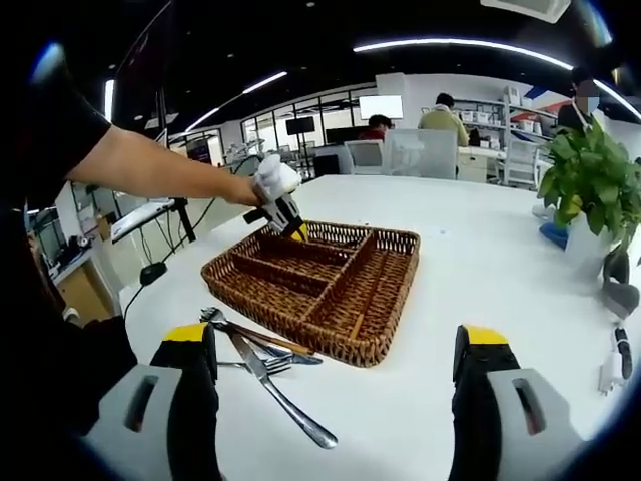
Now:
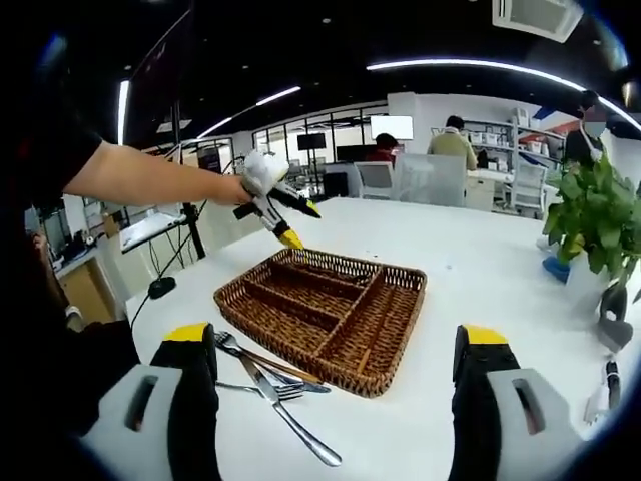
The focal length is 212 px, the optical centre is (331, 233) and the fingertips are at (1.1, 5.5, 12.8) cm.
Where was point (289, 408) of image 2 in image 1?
[278, 384]
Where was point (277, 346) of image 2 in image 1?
[265, 316]
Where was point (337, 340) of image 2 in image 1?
[327, 305]
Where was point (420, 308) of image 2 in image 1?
[414, 268]
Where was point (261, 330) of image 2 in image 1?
[248, 299]
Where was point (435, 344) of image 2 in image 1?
[433, 309]
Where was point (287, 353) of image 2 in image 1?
[275, 323]
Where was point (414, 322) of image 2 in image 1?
[409, 282]
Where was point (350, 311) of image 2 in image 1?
[339, 274]
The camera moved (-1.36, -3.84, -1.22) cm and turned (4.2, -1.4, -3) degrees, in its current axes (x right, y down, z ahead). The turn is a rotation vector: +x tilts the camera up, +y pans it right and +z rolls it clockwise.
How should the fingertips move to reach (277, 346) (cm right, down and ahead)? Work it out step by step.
Same point in image 1: (265, 316)
Lens distortion: too large to triangulate
Depth by eye ≈ 27.5 cm
Right of the camera ≈ -8.0 cm
Down from the camera ≈ 16.8 cm
From the fingertips = (right, down, depth) − fingertips = (-8.0, 16.8, 27.5) − (1.1, 5.5, 12.8) = (-9.1, 11.3, 14.7) cm
Between the fingers? no
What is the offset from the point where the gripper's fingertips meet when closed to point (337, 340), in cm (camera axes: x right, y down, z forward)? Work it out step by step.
Same point in image 1: (327, 305)
Lens distortion: too large to triangulate
Depth by eye ≈ 28.5 cm
Right of the camera ≈ 0.8 cm
Down from the camera ≈ 15.8 cm
From the fingertips = (right, down, depth) − fingertips = (0.8, 15.8, 28.5) − (1.1, 5.5, 12.8) = (-0.3, 10.3, 15.7) cm
Between the fingers? no
